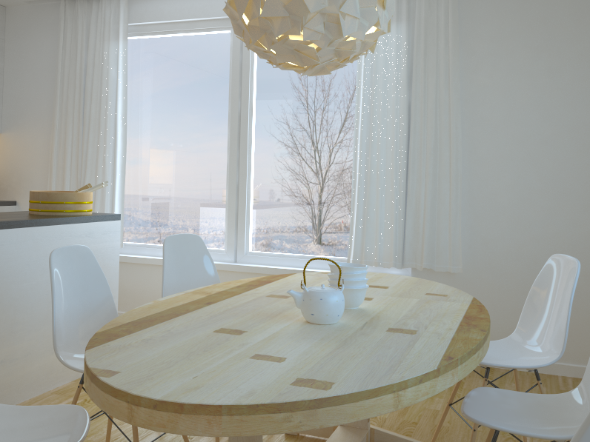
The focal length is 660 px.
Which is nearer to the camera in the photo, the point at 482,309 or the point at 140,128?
the point at 482,309

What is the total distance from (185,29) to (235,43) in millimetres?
478

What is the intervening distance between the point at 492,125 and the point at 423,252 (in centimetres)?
96

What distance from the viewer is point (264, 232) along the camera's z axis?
16.6 feet

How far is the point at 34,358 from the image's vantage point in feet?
11.5

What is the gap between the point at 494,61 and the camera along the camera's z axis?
436 centimetres

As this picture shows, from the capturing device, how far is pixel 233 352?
5.83 ft

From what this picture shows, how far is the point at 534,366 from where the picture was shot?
2.72 meters

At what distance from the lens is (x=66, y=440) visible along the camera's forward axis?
1.81 m

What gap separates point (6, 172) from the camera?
18.9 feet

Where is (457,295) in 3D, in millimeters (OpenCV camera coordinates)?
(685, 310, 2834)

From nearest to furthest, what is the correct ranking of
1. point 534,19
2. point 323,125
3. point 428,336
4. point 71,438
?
1. point 71,438
2. point 428,336
3. point 534,19
4. point 323,125

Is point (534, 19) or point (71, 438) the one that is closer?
point (71, 438)

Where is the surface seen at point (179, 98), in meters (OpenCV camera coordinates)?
(-0.94, -1.00, 5.26)

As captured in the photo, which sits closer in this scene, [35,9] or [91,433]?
[91,433]

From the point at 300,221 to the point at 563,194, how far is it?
182 centimetres

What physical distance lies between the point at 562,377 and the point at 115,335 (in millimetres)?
3286

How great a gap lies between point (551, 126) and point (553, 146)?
0.14 m

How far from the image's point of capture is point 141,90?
5.37 m

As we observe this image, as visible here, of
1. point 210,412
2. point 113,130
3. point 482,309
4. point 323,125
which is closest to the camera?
point 210,412

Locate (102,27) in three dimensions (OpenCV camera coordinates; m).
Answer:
(-1.60, -1.61, 5.29)

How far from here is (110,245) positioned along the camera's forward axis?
409 cm

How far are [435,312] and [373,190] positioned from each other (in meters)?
2.21
